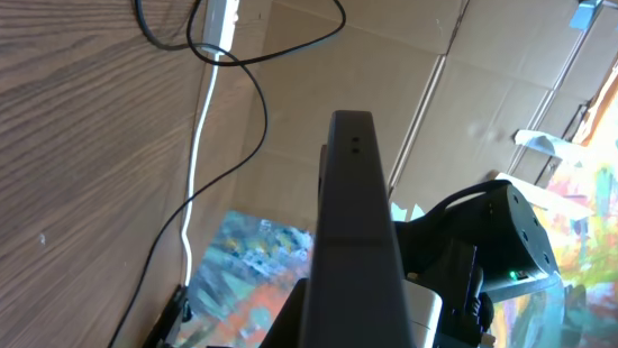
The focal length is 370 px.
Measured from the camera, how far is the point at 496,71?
0.889 metres

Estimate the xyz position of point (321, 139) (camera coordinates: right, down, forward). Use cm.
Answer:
(3.7, -9.4, 100.0)

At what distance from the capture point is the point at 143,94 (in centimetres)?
35.5

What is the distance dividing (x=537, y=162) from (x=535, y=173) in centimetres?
3.5

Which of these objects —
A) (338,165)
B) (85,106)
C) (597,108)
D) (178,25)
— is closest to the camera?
(338,165)

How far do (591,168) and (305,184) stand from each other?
2.671 ft

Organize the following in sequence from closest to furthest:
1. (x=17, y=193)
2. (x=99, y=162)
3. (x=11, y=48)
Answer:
(x=11, y=48) < (x=17, y=193) < (x=99, y=162)

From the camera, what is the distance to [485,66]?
0.886 metres

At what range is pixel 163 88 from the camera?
397mm

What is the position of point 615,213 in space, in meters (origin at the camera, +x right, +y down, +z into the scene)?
(0.918, 0.120, 1.040)

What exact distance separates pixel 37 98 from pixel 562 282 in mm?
1427

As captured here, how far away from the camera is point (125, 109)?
1.082 ft

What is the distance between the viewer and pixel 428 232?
0.228 metres

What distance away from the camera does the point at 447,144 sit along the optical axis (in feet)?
3.218

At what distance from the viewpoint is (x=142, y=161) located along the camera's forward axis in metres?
0.394

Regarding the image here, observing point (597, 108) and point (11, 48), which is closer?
point (11, 48)

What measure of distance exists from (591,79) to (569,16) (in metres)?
0.177

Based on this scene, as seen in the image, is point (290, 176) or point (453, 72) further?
point (290, 176)

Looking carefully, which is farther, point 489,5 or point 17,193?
point 489,5

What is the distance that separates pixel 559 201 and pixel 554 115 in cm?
27.3

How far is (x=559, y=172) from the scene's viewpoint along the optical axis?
995 millimetres

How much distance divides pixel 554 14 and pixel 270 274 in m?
1.076

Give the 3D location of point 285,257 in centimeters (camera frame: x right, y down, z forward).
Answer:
(-7.2, 26.8, 118.1)
